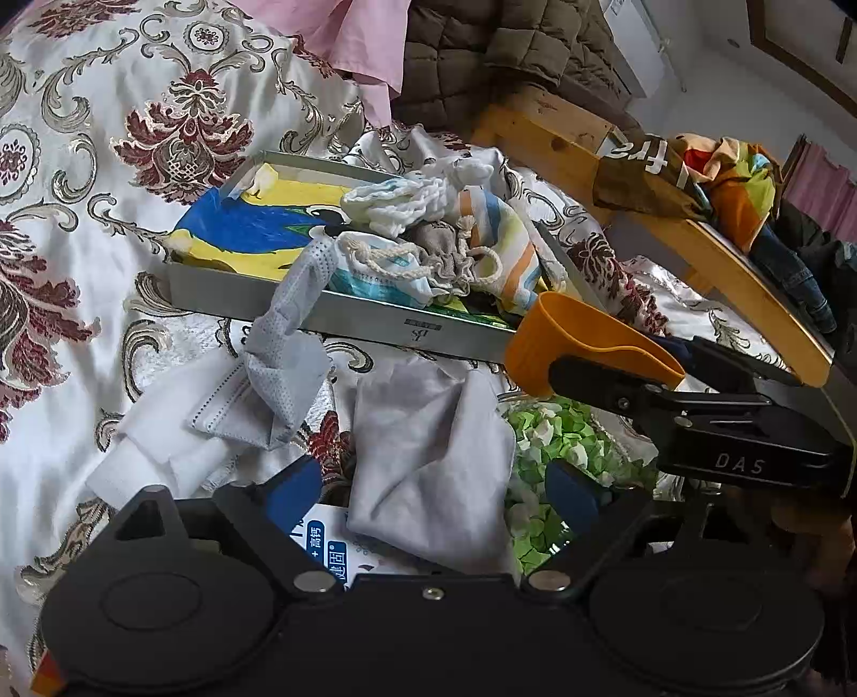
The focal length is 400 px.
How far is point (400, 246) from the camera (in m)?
0.240
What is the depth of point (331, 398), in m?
0.202
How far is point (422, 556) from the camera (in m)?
0.130
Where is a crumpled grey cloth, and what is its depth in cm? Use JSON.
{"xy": [429, 461], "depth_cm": 14.5}
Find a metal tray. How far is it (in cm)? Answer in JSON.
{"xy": [348, 317], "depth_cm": 23.5}
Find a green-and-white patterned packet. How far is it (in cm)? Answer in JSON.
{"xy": [563, 435], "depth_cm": 20.8}
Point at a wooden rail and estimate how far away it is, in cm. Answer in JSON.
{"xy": [697, 258], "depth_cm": 45.4}
